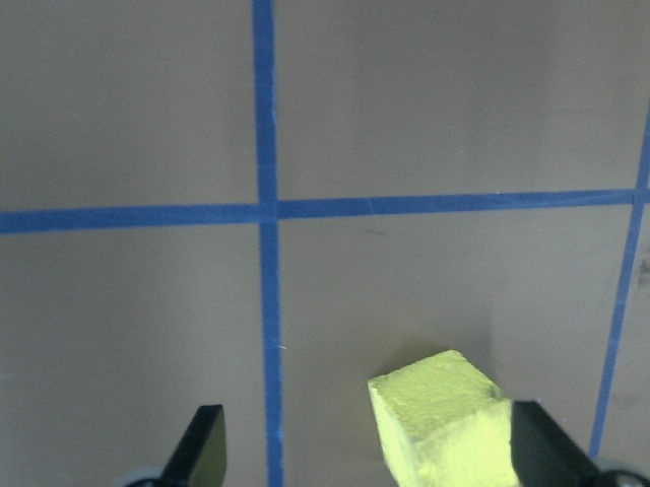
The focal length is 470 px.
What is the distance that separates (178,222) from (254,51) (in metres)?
0.090

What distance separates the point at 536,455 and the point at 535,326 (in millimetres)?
200

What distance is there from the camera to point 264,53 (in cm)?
22.2

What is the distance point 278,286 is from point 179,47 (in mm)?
126

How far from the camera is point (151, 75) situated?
0.692 feet

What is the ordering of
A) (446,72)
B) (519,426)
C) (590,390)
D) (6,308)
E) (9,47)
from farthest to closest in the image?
(590,390) → (446,72) → (6,308) → (9,47) → (519,426)

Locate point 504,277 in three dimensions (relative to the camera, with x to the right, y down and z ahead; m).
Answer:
(0.108, 0.023, 0.293)

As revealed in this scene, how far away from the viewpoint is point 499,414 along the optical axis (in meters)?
0.240

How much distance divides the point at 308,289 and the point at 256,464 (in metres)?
0.111

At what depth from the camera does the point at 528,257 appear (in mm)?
294

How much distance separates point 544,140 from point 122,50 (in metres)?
0.230

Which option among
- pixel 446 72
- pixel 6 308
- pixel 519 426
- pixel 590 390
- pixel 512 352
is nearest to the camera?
pixel 519 426

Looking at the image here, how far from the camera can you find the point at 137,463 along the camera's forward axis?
0.256 m

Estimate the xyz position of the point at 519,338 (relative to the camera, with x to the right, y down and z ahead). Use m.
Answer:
(0.124, 0.064, 0.308)

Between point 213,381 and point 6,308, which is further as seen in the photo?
point 213,381

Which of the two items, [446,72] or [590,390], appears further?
[590,390]

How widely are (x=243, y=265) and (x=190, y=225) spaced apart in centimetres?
3.4

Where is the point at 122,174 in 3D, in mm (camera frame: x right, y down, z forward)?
(-97, -31, 218)

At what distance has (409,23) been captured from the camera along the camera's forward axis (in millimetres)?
237

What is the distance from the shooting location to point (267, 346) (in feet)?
0.854

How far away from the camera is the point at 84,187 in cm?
21.5

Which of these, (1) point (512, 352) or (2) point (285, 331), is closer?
(2) point (285, 331)

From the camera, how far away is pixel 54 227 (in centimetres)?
21.6
